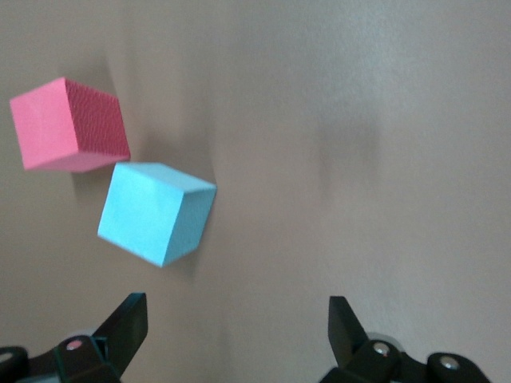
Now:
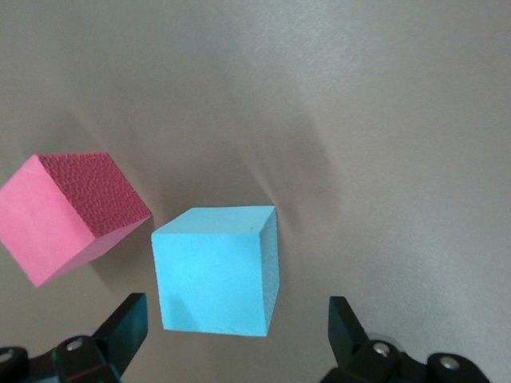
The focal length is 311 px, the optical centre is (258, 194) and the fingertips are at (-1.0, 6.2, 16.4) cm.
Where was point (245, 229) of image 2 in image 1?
[179, 186]
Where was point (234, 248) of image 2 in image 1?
[165, 195]
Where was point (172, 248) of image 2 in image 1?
[125, 177]
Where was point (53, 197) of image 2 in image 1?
[62, 111]
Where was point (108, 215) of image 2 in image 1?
[95, 140]
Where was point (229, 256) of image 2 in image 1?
[160, 200]
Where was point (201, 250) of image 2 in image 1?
[143, 187]
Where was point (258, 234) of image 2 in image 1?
[183, 192]
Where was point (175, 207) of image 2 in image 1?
[148, 158]
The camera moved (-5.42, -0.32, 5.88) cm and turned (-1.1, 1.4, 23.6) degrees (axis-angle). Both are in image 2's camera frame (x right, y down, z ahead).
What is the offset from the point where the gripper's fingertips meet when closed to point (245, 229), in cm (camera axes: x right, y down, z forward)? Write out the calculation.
Same point in image 1: (179, 186)
Lens distortion: small
With the camera's turn undone = (179, 186) rotated by (1.1, -1.4, -23.6) degrees = (173, 214)
Disparity in x = 173 − 245 = -72 px
Pixels from centre = 173 − 258 = -85 px
Depth = (focal length × move right − pixels from centre × move ahead) ÷ disparity = (311 × (-5.42) − (-85) × 5.88) ÷ (-72) = (-1685.62 − (-499.8)) ÷ (-72) = -1185.82 ÷ (-72) = 16.5 cm
Right of the camera = (x − centre x) × depth ÷ focal length = (245 − 258) × 16.5 ÷ 311 = -0.7 cm
Down from the camera = (y − centre y) × depth ÷ focal length = (229 − 194) × 16.5 ÷ 311 = 1.9 cm
Offset = (right, down, depth) − fingertips = (-0.7, 1.9, 16.5) − (-1.0, 6.2, 16.4) = (0.3, -4.3, 0.1) cm
Between the fingers? no
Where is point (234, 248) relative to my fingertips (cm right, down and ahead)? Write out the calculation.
Same point in image 1: (165, 195)
Lens distortion: small
With the camera's turn undone = (165, 195) rotated by (1.1, -1.4, -23.6) degrees = (164, 228)
Disparity in x = 164 − 234 = -70 px
Pixels from centre = 164 − 258 = -94 px
Depth = (focal length × move right − pixels from centre × move ahead) ÷ disparity = (311 × (-5.42) − (-94) × 5.88) ÷ (-70) = (-1685.62 − (-552.72)) ÷ (-70) = -1132.9 ÷ (-70) = 16.2 cm
Right of the camera = (x − centre x) × depth ÷ focal length = (234 − 258) × 16.2 ÷ 311 = -1.3 cm
Down from the camera = (y − centre y) × depth ÷ focal length = (248 − 194) × 16.2 ÷ 311 = 2.8 cm
Offset = (right, down, depth) − fingertips = (-1.3, 2.8, 16.2) − (-1.0, 6.2, 16.4) = (-0.3, -3.4, -0.2) cm
Between the fingers? no
